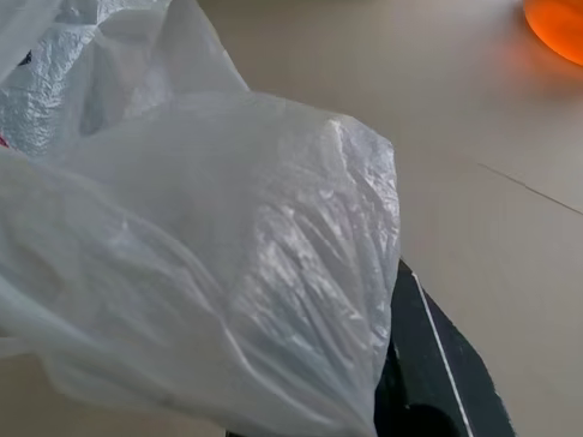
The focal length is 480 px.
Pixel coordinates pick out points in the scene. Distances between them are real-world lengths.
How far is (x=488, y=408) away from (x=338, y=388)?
0.019 meters

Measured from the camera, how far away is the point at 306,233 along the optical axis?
63mm

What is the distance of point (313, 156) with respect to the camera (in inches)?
2.86

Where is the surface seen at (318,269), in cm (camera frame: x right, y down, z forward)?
(0.3, 0.7, 6.1)

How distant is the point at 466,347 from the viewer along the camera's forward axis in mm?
64

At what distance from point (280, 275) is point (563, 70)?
13.36 inches

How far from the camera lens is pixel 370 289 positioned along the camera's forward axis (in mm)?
64

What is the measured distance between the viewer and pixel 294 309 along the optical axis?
5.8 centimetres

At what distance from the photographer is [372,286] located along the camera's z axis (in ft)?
0.211

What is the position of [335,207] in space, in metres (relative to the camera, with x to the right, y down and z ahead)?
(0.006, -0.002, 0.067)

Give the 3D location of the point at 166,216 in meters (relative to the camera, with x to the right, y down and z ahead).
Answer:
(-0.018, 0.000, 0.066)

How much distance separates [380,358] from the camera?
0.061 m

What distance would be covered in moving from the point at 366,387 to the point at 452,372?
11 millimetres

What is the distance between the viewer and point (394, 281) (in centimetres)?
6.9

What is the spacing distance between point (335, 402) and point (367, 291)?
1.5 centimetres

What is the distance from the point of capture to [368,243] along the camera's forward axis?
0.067 m
